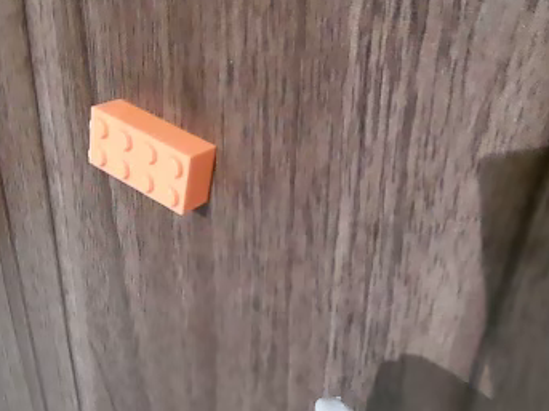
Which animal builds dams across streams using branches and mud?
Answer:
A beaver
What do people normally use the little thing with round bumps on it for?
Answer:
Snapping together to build things
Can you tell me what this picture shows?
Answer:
An orange toy brick with eight studs lies on a brown wood-grain surface, with dark shadows at the lower right and a bit of something white at the bottom edge.
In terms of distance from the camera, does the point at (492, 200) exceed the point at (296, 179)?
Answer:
No.
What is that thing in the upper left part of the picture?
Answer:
An orange toy brick
